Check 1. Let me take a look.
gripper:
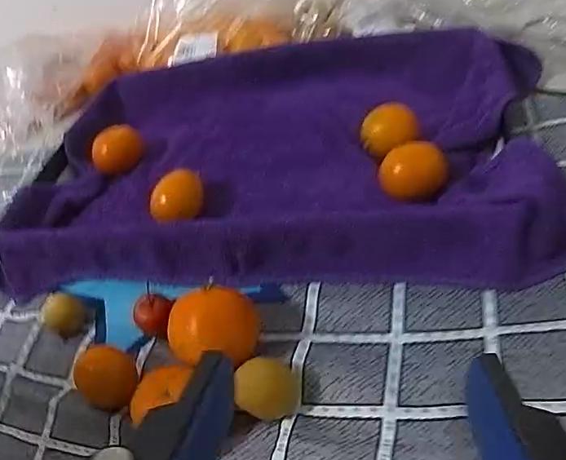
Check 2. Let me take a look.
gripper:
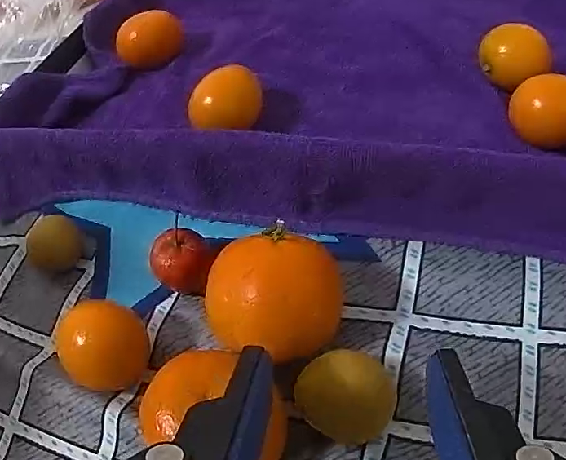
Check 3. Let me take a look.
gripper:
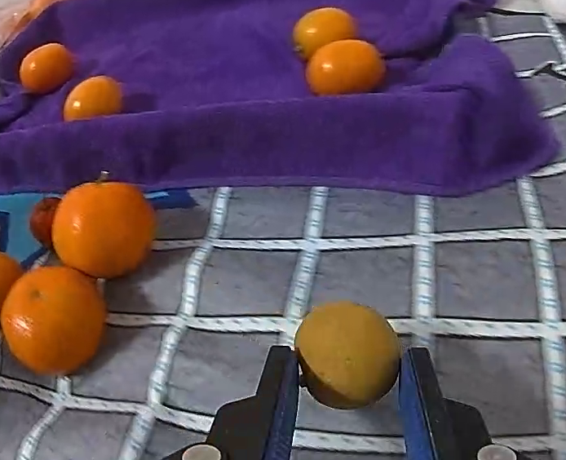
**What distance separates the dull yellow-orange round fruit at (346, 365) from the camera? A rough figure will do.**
The distance between the lens and the dull yellow-orange round fruit at (346, 365) is 107 millimetres.

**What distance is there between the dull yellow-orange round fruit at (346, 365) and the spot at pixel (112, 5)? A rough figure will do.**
The direct distance between the dull yellow-orange round fruit at (346, 365) and the spot at pixel (112, 5) works out to 378 millimetres.

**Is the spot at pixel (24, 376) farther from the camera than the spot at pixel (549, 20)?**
No.

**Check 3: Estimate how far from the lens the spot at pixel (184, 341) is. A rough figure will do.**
In camera coordinates, the spot at pixel (184, 341) has a depth of 170 millimetres.

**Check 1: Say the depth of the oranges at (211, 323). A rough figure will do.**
The depth of the oranges at (211, 323) is 212 millimetres.

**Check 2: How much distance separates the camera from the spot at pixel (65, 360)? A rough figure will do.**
Along the camera's viewing axis, the spot at pixel (65, 360) is 151 millimetres out.

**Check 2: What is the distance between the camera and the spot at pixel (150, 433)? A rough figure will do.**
The scene depth at the spot at pixel (150, 433) is 122 millimetres.

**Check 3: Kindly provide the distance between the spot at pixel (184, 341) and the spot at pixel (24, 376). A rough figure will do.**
From the spot at pixel (184, 341) to the spot at pixel (24, 376) it is 71 millimetres.

